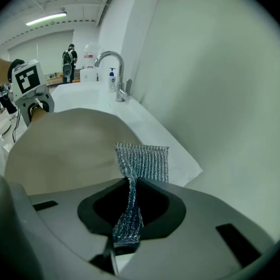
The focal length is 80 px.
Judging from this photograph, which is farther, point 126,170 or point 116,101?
point 116,101

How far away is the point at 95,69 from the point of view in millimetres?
1127

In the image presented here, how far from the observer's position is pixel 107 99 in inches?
18.55

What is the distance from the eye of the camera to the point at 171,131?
16.75 inches

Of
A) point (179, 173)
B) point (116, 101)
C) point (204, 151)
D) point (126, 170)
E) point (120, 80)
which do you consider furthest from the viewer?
point (116, 101)

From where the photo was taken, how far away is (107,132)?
0.228 meters

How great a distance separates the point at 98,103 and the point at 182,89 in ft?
2.028

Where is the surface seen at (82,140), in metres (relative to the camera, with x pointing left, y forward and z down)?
(0.172, 0.216, 0.002)

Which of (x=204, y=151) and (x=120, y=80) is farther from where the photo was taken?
(x=120, y=80)

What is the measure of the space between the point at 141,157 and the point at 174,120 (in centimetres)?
35.0

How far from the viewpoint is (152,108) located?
51.3 cm

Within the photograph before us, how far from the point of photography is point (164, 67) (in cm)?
34.9

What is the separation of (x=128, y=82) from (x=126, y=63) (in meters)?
0.349

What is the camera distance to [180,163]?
241mm

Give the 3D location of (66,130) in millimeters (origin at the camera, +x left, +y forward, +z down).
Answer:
(218, 192, -26)

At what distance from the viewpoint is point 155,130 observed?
0.316m

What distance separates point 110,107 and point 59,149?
32.9cm
